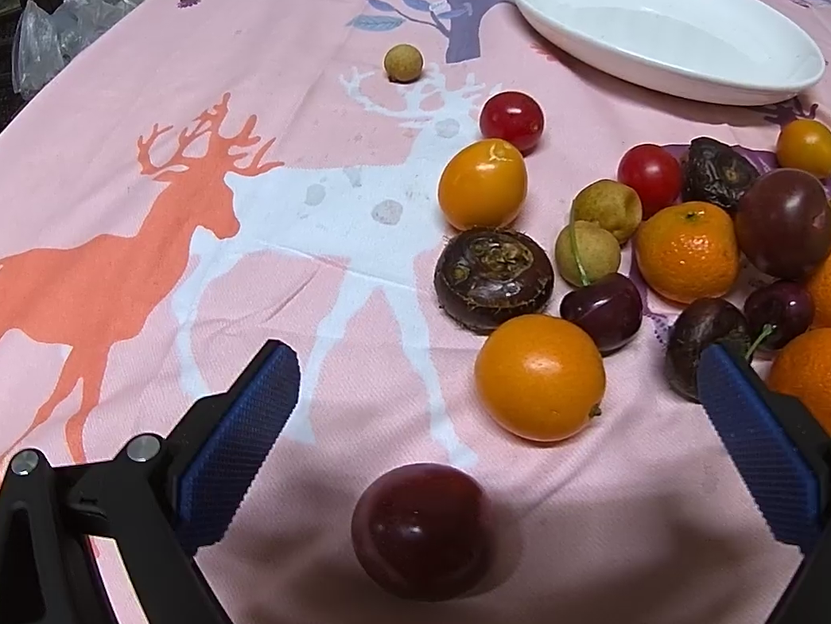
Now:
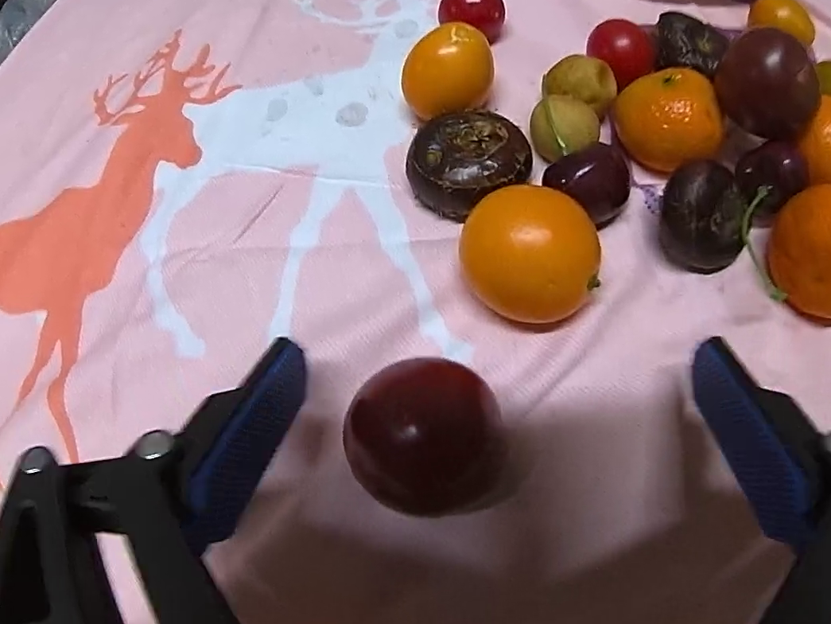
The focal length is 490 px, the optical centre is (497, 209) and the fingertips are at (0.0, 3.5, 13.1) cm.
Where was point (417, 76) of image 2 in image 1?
[453, 189]
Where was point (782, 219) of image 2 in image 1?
[781, 359]
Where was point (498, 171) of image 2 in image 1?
[520, 294]
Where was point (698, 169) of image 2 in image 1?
[707, 310]
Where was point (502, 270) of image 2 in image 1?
[512, 394]
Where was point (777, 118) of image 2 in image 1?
[789, 262]
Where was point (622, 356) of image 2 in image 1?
[615, 474]
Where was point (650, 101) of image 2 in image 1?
[671, 237]
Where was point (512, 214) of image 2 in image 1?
[527, 344]
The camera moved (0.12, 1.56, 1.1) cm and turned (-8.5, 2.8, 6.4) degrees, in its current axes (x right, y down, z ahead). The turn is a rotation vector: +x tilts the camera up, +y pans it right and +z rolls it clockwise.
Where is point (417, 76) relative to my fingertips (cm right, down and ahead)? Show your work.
Same point in image 1: (453, 189)
Lens distortion: too large to triangulate
Estimated depth ≈ 17.2 cm
Right of the camera ≈ -2.9 cm
Down from the camera ≈ -4.9 cm
From the fingertips = (right, down, depth) - fingertips = (-2.9, -4.9, 17.2) - (0.0, 3.5, 13.1) = (-2.9, -8.4, 4.1) cm
Would the fingertips close on that exact spot? no
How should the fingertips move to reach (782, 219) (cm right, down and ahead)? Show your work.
Same point in image 1: (781, 359)
Lens distortion: too large to triangulate
Estimated depth ≈ 13.5 cm
Right of the camera ≈ 8.9 cm
Down from the camera ≈ 0.3 cm
From the fingertips = (right, down, depth) - fingertips = (8.9, 0.3, 13.5) - (0.0, 3.5, 13.1) = (8.9, -3.2, 0.4) cm
Would the fingertips close on that exact spot? no
